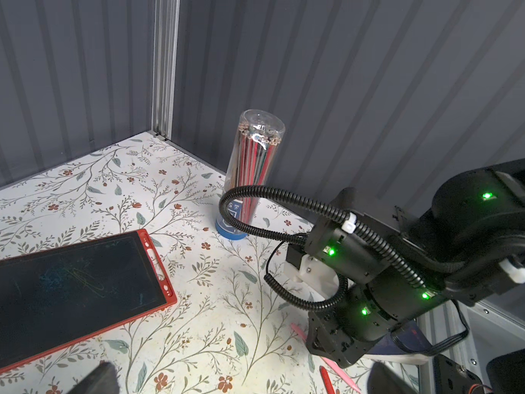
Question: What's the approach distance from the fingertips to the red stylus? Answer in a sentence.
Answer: I'd say 167 mm.

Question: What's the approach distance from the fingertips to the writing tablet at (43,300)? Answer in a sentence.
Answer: I'd say 184 mm.

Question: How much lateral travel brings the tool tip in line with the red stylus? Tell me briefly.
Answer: 113 mm to the right, approximately.

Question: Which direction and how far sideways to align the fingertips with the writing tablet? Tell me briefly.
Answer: Probably 243 mm to the left.

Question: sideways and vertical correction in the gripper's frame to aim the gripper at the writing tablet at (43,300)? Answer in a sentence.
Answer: Shift 243 mm to the left and 129 mm down.

